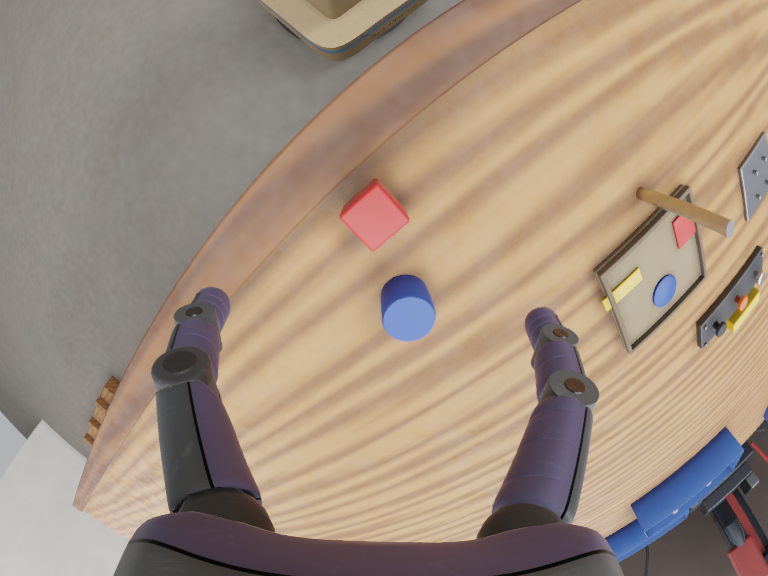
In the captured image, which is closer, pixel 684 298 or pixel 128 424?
pixel 684 298

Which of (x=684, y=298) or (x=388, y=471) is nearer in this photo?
(x=684, y=298)

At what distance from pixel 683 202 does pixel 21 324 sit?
3297mm

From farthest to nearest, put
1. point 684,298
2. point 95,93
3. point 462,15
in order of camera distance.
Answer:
point 95,93
point 684,298
point 462,15

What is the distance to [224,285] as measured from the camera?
36.1cm

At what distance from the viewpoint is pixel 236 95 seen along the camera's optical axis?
94.0cm

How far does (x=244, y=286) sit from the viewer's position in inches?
14.92

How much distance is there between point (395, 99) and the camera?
281 millimetres

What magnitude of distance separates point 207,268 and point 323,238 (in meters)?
0.148

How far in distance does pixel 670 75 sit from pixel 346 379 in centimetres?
66.2

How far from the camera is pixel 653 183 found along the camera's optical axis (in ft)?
1.087

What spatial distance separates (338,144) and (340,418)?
0.399m

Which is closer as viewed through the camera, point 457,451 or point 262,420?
point 262,420

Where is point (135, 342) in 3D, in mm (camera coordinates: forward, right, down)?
(1387, -1356, 297)

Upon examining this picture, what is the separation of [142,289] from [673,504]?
2.570 m

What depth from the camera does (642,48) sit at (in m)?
0.246

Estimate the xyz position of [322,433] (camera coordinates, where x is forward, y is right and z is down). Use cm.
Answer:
(50.3, -10.4, 24.6)

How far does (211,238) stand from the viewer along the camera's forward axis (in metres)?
0.334

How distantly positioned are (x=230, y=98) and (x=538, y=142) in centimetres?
109.6

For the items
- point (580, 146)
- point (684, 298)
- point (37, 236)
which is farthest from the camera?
point (37, 236)

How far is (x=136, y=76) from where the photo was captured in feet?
2.752

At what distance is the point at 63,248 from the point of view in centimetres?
112.3

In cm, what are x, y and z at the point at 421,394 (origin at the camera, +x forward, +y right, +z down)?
(46.8, 5.7, 16.0)
